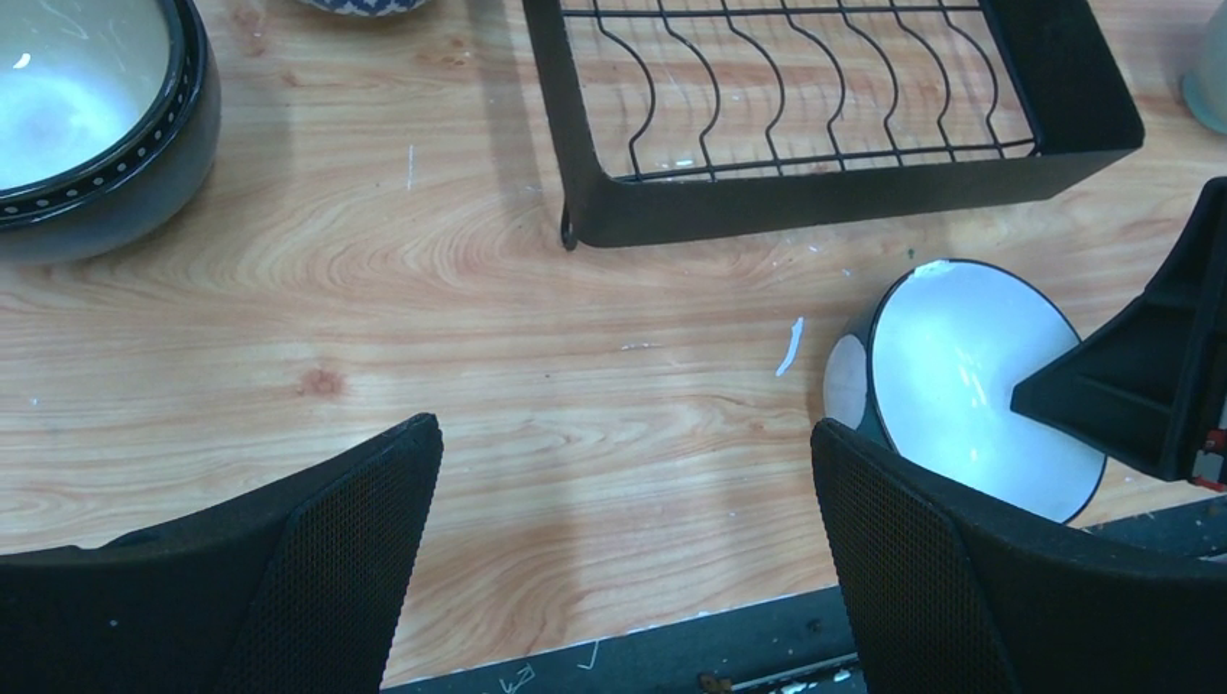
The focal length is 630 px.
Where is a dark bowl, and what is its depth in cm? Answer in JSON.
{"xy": [74, 213], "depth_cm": 18.3}
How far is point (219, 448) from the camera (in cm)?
23.2
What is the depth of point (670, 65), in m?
0.328
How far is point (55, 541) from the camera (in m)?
0.213
